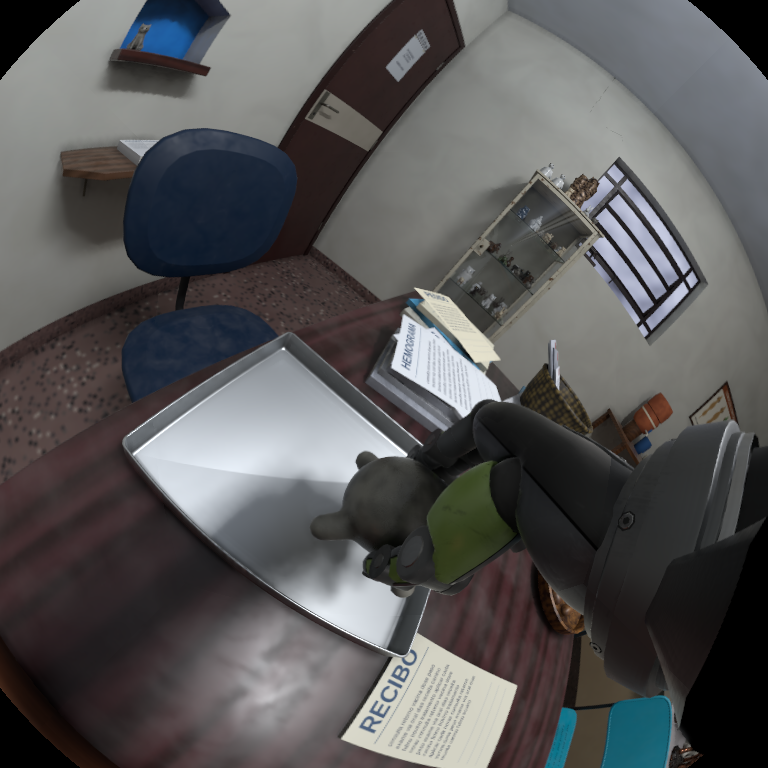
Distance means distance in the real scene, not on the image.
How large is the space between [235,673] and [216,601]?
1.99 inches

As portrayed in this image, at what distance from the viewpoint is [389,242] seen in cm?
199.9

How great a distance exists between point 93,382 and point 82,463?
1.018m

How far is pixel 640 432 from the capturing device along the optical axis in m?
1.683

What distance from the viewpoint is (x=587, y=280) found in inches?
63.70

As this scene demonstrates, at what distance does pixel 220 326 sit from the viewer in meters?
0.633

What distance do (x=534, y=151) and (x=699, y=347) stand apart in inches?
78.30

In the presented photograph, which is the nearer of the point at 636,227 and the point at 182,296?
the point at 182,296

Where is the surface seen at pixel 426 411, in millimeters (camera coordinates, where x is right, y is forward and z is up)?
(53, 365, -34)

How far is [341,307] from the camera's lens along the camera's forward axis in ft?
6.527

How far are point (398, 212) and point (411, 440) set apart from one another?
2.028m

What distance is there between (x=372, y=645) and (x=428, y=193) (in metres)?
2.204

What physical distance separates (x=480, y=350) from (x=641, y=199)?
2191 millimetres

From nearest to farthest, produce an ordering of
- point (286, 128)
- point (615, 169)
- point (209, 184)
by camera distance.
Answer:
point (209, 184) < point (286, 128) < point (615, 169)

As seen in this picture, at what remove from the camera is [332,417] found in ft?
0.936

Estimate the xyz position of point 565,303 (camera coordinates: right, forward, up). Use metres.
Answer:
(1.278, 1.755, 0.567)

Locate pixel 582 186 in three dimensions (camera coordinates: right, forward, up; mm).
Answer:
(1192, 1206, 1186)

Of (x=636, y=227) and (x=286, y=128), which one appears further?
(x=636, y=227)

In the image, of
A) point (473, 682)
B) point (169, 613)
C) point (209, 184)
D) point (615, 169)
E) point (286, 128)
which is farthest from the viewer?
point (615, 169)

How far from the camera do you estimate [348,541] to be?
8.26 inches

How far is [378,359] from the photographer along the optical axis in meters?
0.393

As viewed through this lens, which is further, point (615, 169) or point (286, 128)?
point (615, 169)

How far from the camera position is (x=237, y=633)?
0.120m
